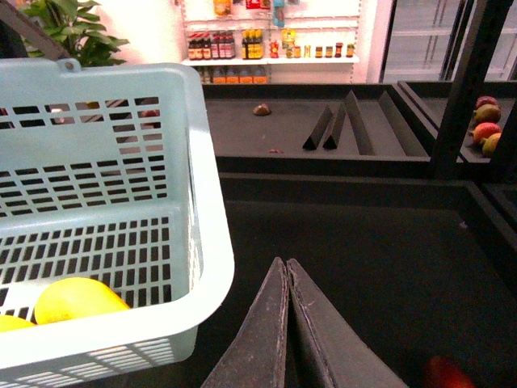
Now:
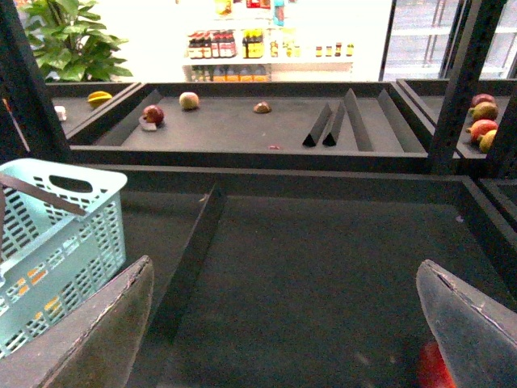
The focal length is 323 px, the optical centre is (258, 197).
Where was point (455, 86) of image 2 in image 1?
[459, 89]
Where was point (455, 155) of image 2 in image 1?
[458, 159]
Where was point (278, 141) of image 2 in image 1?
[278, 143]
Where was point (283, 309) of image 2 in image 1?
hidden
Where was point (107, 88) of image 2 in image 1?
hidden
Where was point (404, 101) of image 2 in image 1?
[405, 103]
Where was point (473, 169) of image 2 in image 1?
[477, 174]
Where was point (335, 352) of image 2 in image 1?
hidden
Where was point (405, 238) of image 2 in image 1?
[408, 245]
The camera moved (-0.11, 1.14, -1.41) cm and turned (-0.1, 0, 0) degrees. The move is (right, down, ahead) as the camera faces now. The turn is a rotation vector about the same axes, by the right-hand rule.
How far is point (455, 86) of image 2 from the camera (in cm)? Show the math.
Match in image 1: (459, 89)
Lens distortion: small
Without the rotation = (459, 89) rotated by (0.1, 0, 0) degrees = (459, 88)
Shift in x = 459 - 455 = 4 px, too small to triangulate
Depth by eye ≈ 68.4 cm
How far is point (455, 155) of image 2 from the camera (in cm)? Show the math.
Match in image 1: (458, 159)
Lens distortion: small
Without the rotation = (458, 159) rotated by (0.1, 0, 0) degrees = (458, 158)
Shift in x = 458 - 455 = 3 px, too small to triangulate
Depth by eye ≈ 86.1 cm
